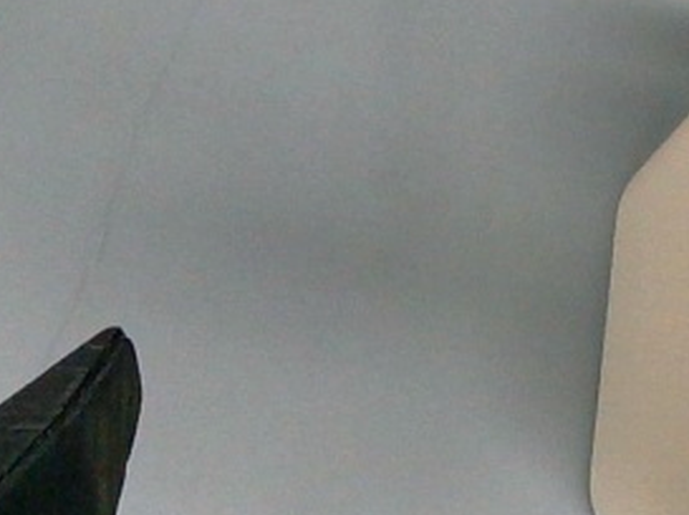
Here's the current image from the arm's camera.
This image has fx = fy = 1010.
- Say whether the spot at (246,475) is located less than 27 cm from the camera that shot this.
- Nope.
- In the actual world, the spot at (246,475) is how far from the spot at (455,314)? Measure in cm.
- Around 13.3 cm, point to point.
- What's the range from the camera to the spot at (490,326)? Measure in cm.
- The depth is 53.1 cm.
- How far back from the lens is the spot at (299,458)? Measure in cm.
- About 51.9 cm from the camera.
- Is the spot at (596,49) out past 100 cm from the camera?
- Nope.
